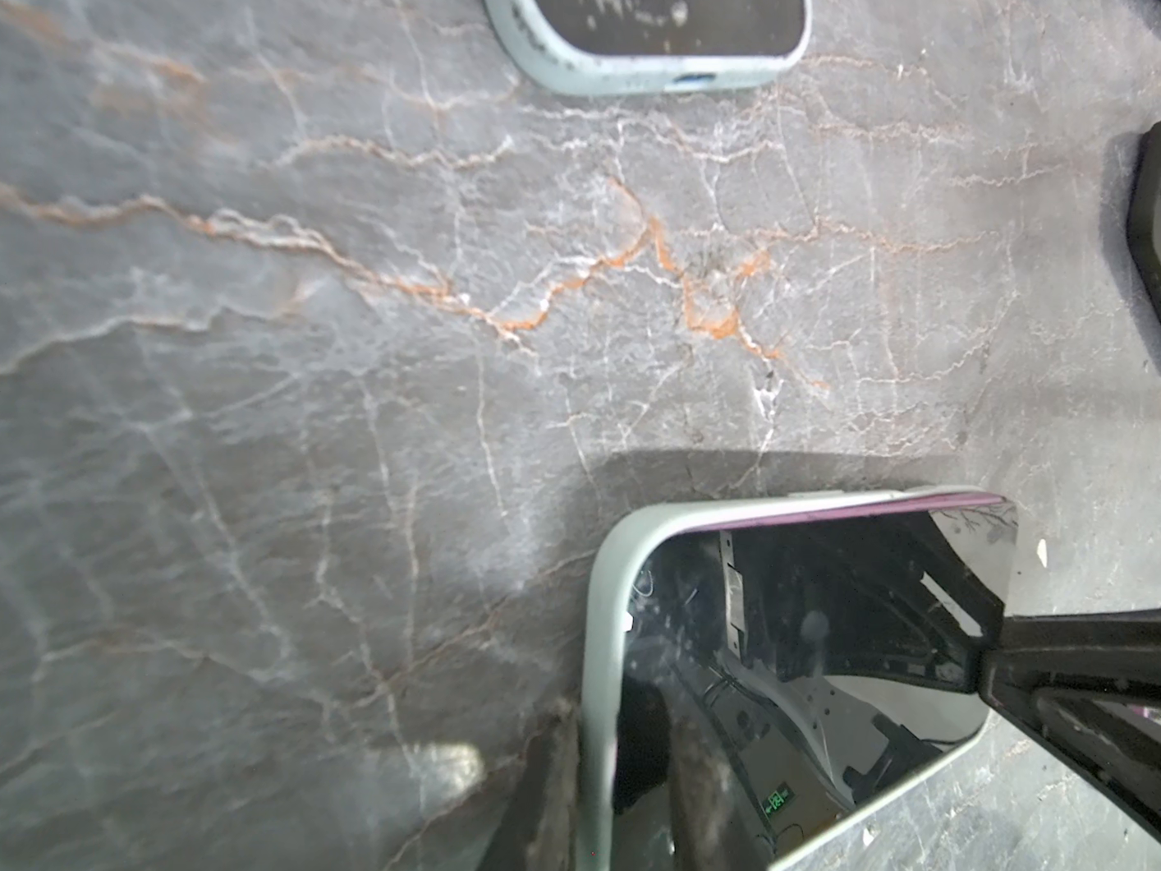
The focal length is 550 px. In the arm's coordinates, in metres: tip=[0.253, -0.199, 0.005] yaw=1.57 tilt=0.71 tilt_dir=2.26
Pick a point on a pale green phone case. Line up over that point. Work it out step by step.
Pale green phone case: at (598, 624)
Spot straight below the gripper: (607, 744)
Error right in the image ≈ -0.001 m
Error up in the image ≈ 0.019 m
Image right, in the arm's axes = (cos(yaw), sin(yaw)) = (cos(1.57), sin(1.57)) = (0.001, 1.000)
Image up, in the arm's axes = (-sin(yaw), cos(yaw)) = (-1.000, 0.001)
Move = error right × image right + error up × image up = -0.001 × (0.001, 1.000) + 0.019 × (-1.000, 0.001) = (-0.019, -0.001) m
Target = tip + move = (0.253, -0.199) + (-0.019, -0.001) = (0.234, -0.200) m
Distance to move = √((-0.019)² + (-0.001)²) = 0.019 m
Already lined up (within 0.02 m)? 0.019 < 0.02, so yes
